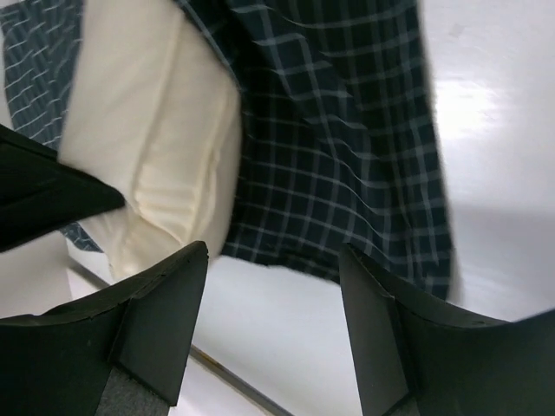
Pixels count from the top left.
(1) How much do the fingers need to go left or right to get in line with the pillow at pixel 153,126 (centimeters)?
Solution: 7.1 to the left
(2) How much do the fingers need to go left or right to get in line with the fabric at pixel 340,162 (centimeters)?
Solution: 4.3 to the right
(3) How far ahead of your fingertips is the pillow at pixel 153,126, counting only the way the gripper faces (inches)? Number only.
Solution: 3.2
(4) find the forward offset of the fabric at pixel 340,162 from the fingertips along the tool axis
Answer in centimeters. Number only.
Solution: 9.1
